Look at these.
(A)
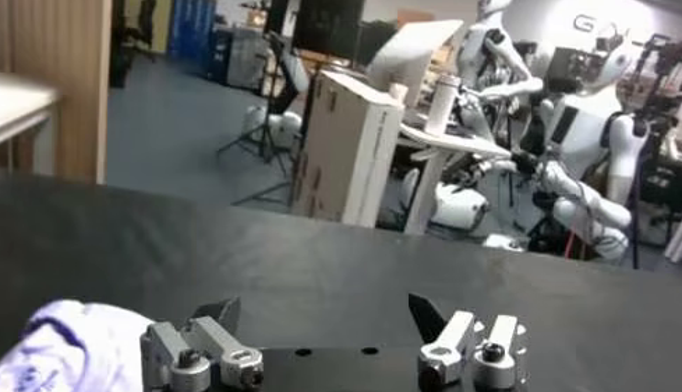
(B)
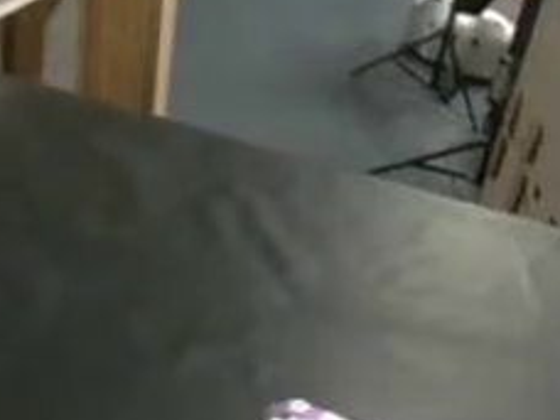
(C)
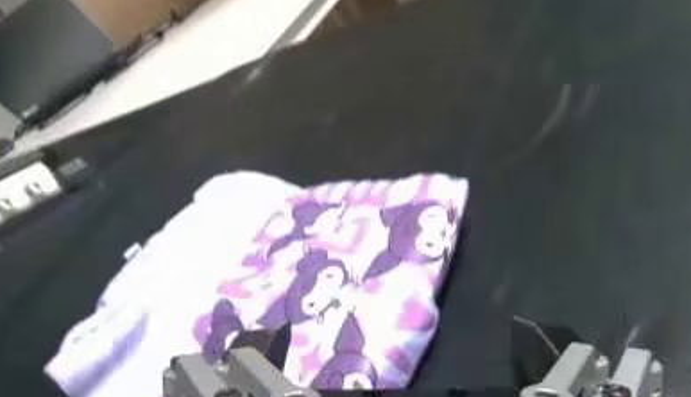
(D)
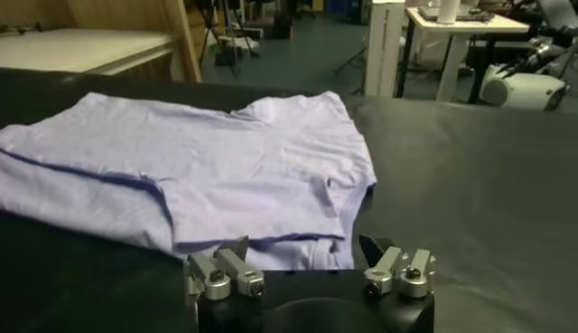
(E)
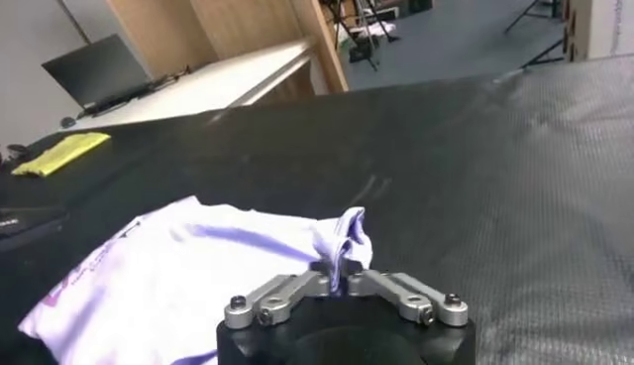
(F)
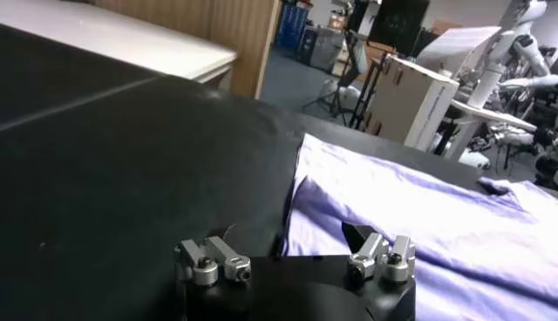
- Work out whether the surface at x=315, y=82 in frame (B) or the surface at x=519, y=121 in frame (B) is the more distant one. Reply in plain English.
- It would be the surface at x=315, y=82 in frame (B).
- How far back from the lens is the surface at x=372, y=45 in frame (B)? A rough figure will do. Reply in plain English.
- Maybe 397 cm.
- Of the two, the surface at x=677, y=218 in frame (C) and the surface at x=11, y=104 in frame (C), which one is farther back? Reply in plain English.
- The farther one is the surface at x=11, y=104 in frame (C).
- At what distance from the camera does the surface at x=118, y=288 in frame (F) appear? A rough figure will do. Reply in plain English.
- It's about 18 cm away.
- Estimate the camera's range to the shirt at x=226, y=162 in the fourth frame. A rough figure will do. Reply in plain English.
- Somewhere near 38 cm.
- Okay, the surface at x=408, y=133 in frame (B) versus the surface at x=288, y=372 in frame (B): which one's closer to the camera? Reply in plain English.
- The nearer one is the surface at x=288, y=372 in frame (B).
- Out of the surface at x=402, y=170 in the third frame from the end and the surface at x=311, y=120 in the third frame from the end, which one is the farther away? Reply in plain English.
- Probably the surface at x=311, y=120 in the third frame from the end.
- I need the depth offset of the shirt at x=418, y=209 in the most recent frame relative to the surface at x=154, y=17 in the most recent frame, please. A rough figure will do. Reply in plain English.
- Close to -93 cm.
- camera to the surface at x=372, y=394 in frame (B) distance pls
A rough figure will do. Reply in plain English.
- I'd say 41 cm.
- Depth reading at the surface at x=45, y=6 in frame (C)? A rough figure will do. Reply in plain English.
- 155 cm from the camera.
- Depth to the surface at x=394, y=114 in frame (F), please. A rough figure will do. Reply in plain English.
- Its depth is about 148 cm.
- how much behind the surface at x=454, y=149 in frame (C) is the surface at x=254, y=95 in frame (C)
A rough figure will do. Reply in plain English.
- Something like 33 cm.
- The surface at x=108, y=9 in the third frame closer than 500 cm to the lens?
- yep
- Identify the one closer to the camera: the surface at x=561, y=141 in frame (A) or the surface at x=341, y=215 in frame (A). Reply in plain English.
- The surface at x=341, y=215 in frame (A) is nearer the lens.
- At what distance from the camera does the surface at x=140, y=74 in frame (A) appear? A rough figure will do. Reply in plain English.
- About 550 cm from the camera.
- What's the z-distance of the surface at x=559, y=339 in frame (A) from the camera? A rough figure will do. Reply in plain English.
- Around 52 cm.
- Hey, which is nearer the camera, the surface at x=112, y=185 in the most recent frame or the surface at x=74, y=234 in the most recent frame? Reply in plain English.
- The surface at x=74, y=234 in the most recent frame sits closer.
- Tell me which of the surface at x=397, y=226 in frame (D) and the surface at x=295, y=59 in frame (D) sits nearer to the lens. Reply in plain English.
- the surface at x=397, y=226 in frame (D)
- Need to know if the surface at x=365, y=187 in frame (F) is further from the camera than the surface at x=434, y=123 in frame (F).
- nope
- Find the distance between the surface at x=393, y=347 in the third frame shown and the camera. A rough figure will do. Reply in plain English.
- Depth: 24 cm.
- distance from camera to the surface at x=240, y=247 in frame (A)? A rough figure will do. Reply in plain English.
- Roughly 52 cm.
